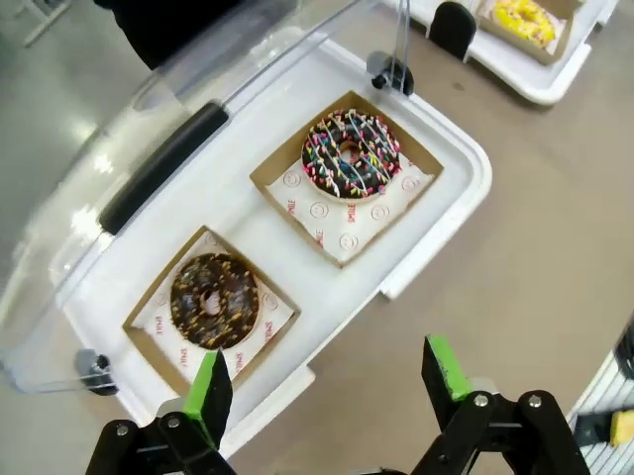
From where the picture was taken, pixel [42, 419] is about 350 mm away.
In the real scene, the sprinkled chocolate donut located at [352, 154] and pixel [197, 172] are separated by 172 mm, point to point.
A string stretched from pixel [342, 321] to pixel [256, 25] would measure 256 mm.
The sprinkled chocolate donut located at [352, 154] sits 340 mm from the camera.
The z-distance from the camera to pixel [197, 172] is 380 mm.
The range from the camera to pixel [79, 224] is 202 mm.
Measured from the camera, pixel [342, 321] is 325 mm away.
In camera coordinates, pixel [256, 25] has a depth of 209 mm.
